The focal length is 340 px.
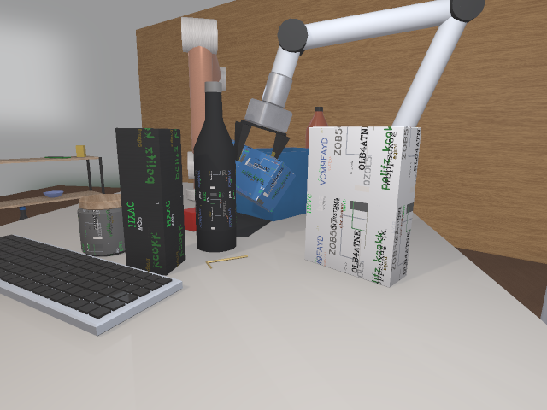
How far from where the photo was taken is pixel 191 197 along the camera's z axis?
107.4cm

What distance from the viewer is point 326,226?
1.788ft

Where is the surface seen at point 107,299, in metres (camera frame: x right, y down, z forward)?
(-0.200, 0.113, 0.404)

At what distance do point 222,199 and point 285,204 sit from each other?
29.0 cm

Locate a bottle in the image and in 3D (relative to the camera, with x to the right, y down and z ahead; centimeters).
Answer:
[214, 178], at (-10.2, -4.7, 58.9)

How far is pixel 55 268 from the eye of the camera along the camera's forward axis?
495mm

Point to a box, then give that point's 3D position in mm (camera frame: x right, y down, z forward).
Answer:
(361, 200), at (130, -7, 493)

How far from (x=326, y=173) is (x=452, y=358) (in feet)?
0.972

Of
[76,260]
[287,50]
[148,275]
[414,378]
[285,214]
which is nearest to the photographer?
[414,378]

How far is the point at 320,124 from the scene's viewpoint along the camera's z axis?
3.900 feet

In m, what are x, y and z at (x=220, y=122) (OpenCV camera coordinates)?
(-0.094, -0.146, 0.593)

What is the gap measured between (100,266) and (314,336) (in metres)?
0.341

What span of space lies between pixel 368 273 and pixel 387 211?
101 mm

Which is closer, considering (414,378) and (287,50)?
(414,378)

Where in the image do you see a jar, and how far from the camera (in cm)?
(101,225), 57.0 cm

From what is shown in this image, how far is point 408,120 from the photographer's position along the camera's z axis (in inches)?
25.91

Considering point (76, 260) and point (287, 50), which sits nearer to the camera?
point (76, 260)

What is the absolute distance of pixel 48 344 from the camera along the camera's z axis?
344 mm

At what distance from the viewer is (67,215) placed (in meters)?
0.869

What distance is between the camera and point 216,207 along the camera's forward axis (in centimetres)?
60.0
